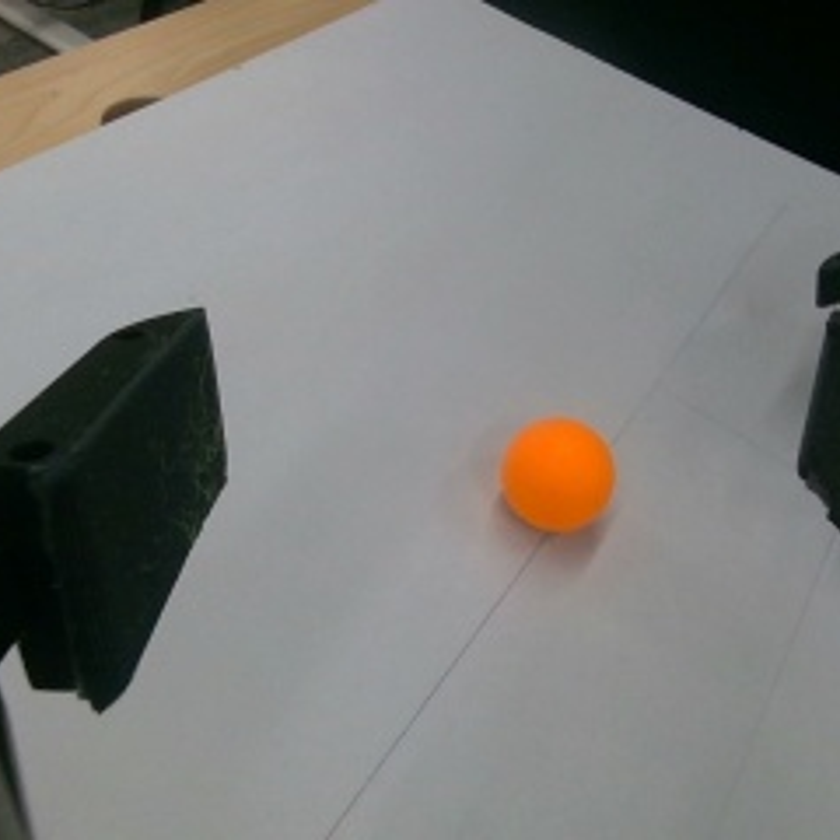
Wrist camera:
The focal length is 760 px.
* **object width the ball:** 3.8 cm
* **the ball z-depth:** 25.4 cm
